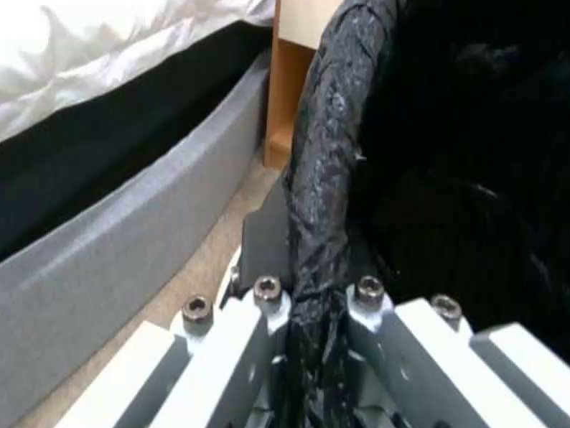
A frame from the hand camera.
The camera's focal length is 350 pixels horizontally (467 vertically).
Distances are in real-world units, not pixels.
### Measure the straight-line distance from pixel (49,56) to pixel (347,114).
39.1 cm

### Are the camera and pixel (347,114) more than 8.7 cm apart? Yes or no?
yes

### Depth estimate for pixel (168,309), please.
65.2 cm

